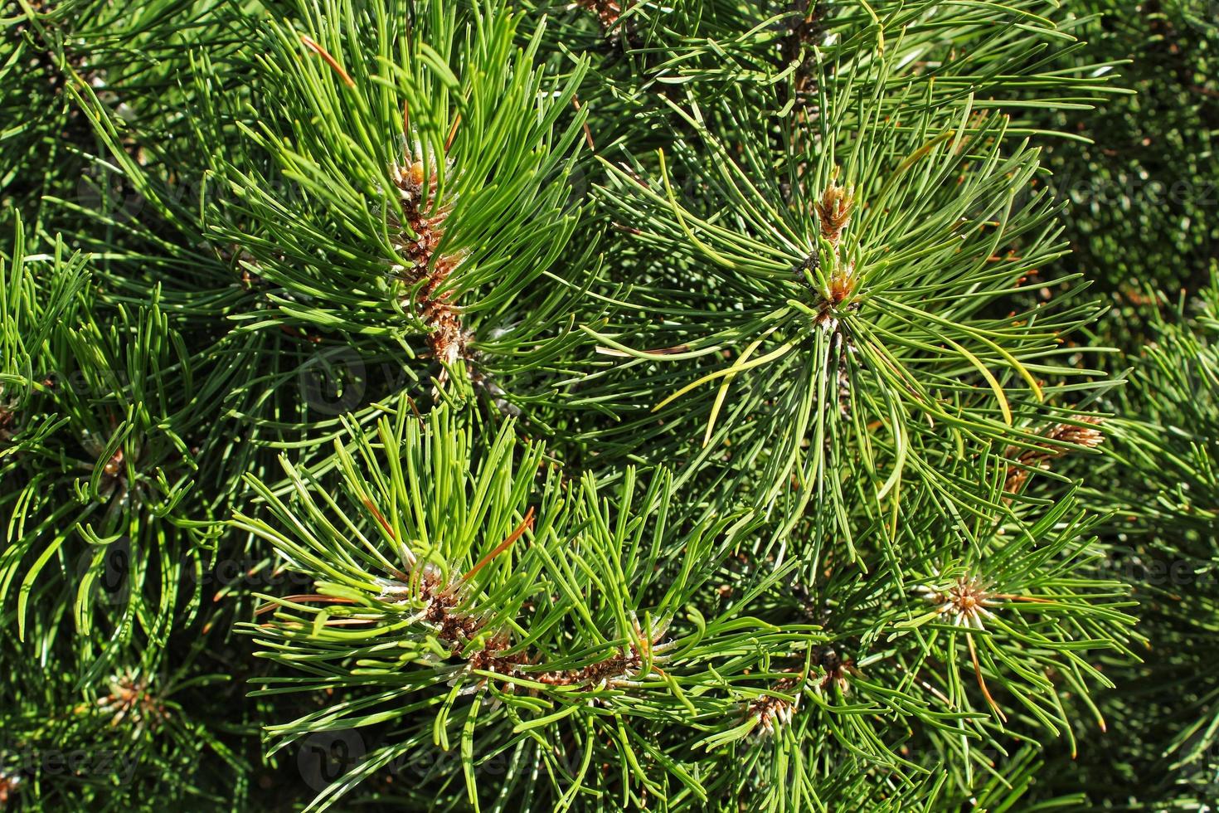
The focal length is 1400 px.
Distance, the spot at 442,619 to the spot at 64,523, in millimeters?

158 millimetres

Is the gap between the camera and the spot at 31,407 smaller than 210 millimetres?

Nope

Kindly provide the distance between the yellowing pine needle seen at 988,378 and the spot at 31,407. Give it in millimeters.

279 millimetres

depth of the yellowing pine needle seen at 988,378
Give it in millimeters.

341 millimetres

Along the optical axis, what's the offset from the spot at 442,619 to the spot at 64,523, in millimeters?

89 millimetres

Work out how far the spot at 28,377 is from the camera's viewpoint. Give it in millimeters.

398 millimetres

